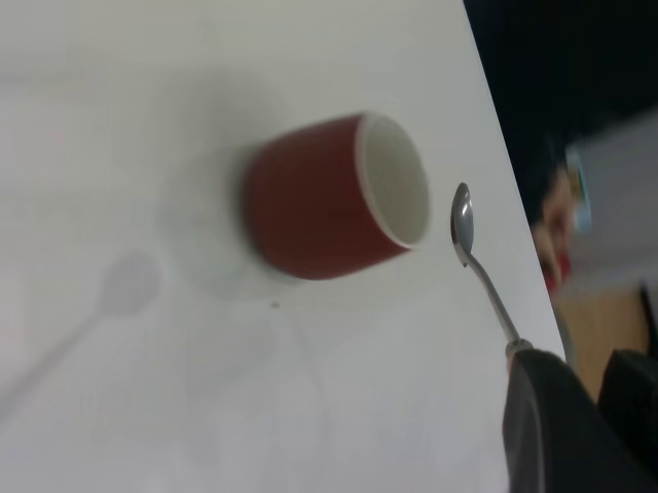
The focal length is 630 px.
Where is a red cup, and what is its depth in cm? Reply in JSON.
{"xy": [336, 190], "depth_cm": 33.6}
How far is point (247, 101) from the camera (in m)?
0.399
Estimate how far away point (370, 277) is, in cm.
47.7
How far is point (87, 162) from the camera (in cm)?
29.7
